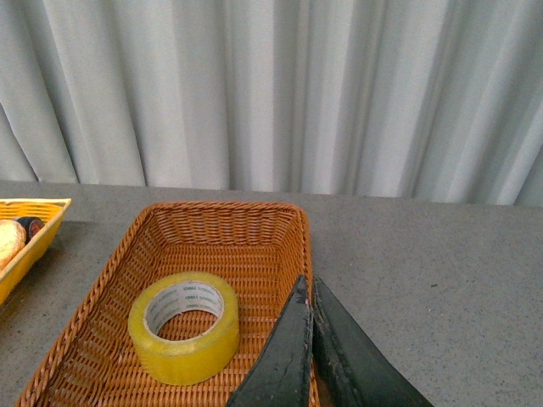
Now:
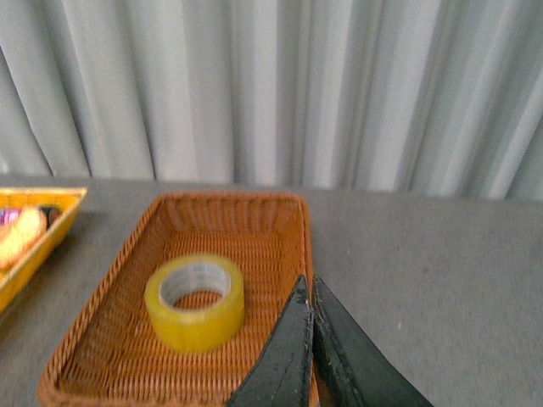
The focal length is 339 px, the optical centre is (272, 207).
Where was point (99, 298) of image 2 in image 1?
[77, 324]
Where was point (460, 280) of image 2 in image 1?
[471, 295]
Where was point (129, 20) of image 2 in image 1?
[115, 18]
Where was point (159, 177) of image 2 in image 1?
[150, 183]
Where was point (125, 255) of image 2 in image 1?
[108, 273]
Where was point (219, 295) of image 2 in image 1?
[211, 318]
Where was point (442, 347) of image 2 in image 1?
[456, 373]
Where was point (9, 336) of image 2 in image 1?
out of view
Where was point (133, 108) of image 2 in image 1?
[122, 111]
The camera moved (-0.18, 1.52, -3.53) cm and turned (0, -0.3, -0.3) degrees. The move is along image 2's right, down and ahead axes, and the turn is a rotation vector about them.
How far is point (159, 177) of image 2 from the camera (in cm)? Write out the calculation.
Match in image 1: (150, 183)
Lens distortion: small
With the camera's turn undone = (150, 183) rotated by (0, 0.3, 0.3) degrees = (152, 182)
Shift in x = 152 - 159 = -7 px, too small to triangulate
Depth by eye ≈ 73.9 cm
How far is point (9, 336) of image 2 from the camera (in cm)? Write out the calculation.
Match in image 1: out of view, so can't triangulate
Depth by eye ≈ 39.4 cm
